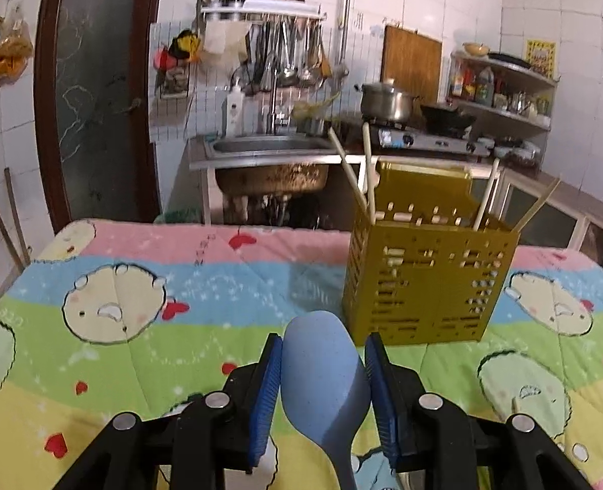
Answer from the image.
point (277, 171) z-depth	1.10m
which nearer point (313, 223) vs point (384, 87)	point (384, 87)
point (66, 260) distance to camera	0.37m
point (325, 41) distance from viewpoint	1.36m
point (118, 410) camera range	0.20m
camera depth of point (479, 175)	1.37m
